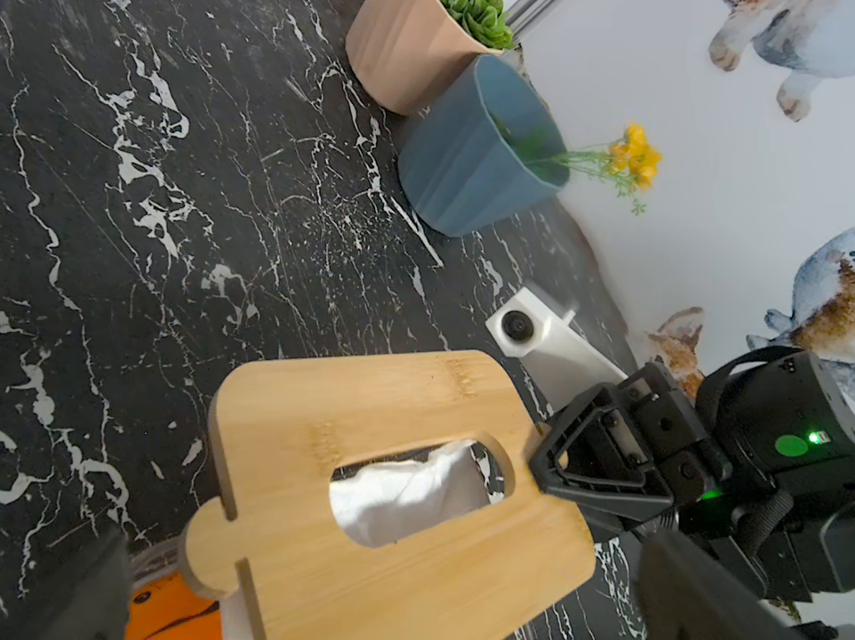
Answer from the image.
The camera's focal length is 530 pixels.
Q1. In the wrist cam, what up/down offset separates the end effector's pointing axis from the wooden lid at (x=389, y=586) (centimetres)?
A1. 8.1 cm down

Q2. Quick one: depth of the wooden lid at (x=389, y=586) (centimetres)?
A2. Approximately 17.5 cm

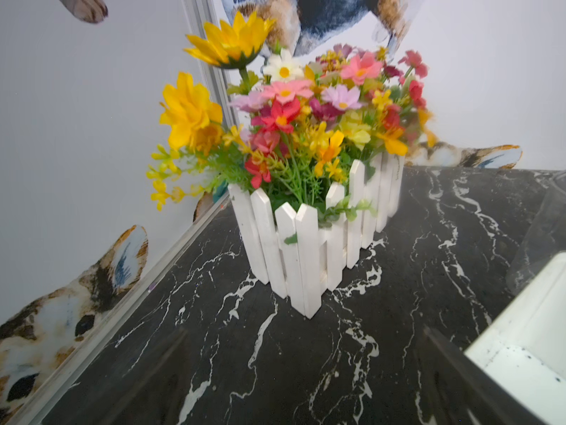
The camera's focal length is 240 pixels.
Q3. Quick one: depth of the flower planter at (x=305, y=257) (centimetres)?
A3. Approximately 18.6 cm

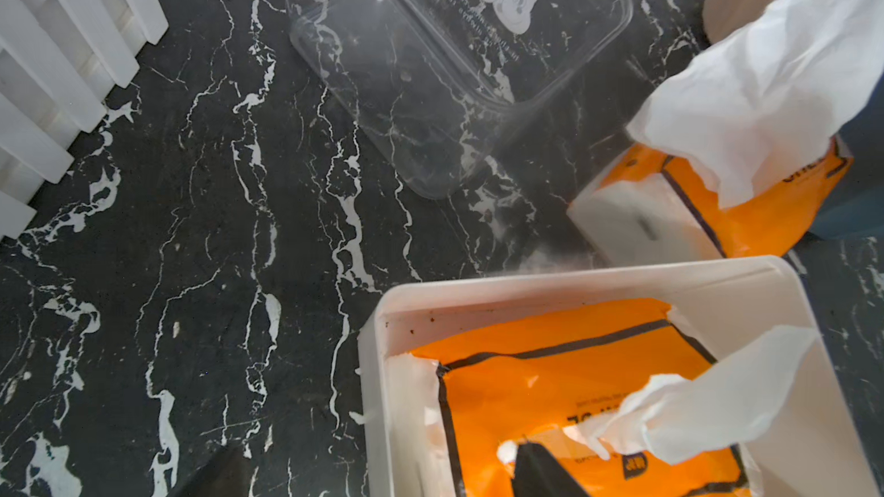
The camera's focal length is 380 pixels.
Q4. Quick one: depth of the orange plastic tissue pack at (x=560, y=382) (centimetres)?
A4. Approximately 16.7 cm

